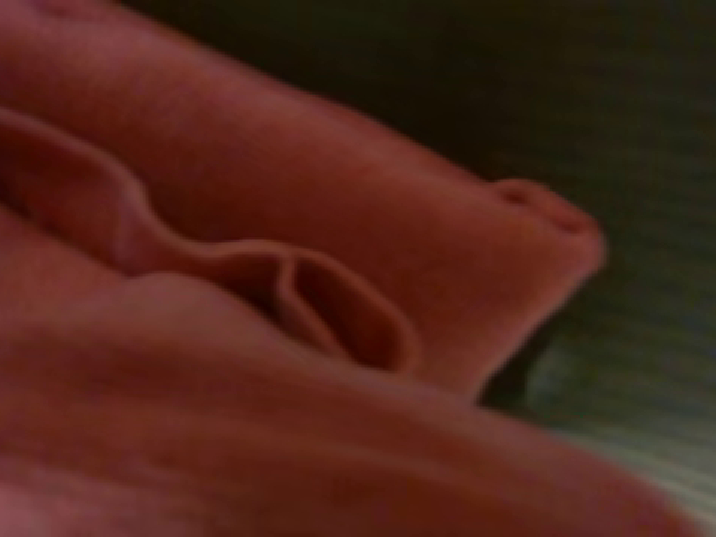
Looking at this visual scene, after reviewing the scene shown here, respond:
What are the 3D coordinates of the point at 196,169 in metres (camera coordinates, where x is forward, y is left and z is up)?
(0.089, 0.031, 0.019)

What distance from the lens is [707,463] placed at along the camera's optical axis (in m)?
0.100

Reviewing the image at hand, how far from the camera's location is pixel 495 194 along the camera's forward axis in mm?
86

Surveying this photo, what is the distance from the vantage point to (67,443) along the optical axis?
0.063 m

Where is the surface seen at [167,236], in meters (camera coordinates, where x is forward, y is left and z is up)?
(0.088, 0.036, 0.006)

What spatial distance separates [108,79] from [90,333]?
0.167 ft

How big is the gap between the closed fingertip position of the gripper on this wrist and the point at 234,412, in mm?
31

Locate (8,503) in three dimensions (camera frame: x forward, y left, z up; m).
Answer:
(0.060, 0.047, -0.032)

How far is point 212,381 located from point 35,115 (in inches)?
2.80

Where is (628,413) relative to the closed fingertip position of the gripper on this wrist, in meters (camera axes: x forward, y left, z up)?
(0.005, -0.062, 0.006)

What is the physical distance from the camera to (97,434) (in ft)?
0.209

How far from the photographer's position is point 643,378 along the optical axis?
0.096 m

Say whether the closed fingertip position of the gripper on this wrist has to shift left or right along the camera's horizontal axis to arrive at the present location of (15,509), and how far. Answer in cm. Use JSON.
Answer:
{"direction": "left", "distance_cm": 3.6}

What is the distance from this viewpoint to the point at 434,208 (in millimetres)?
84

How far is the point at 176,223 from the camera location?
91mm

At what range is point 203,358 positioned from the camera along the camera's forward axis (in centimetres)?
7.0

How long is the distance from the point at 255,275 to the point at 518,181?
0.049m

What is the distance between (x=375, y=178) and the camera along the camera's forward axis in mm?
85

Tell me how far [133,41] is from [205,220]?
0.126 ft

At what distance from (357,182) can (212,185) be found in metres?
0.027

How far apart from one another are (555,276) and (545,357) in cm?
1.9
